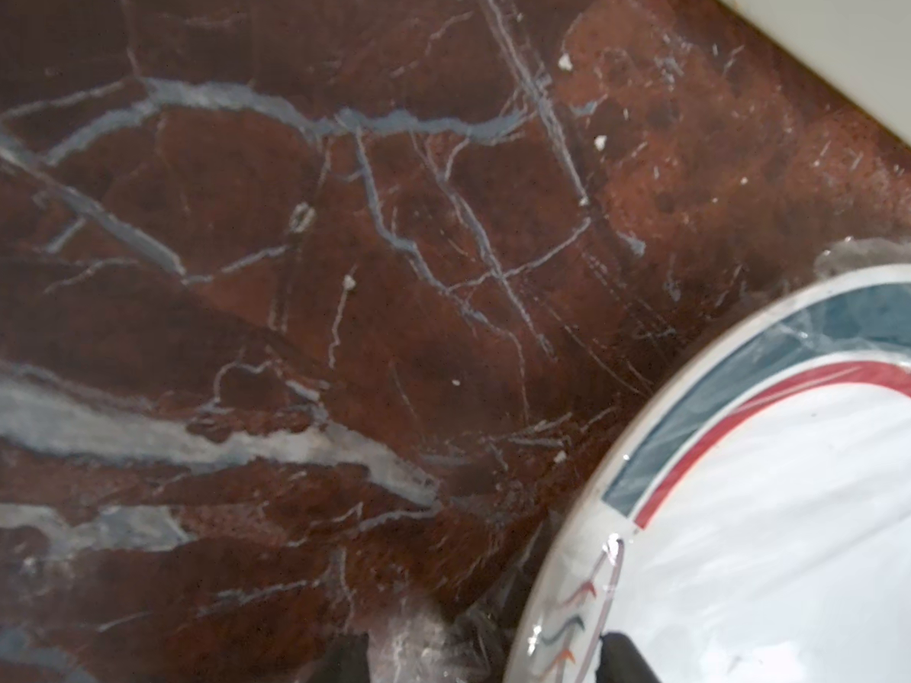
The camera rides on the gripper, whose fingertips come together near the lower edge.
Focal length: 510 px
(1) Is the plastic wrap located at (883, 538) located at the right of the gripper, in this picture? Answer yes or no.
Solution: yes
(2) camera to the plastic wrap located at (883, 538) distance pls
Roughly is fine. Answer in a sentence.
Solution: The plastic wrap located at (883, 538) appears at a camera distance of 5 inches.
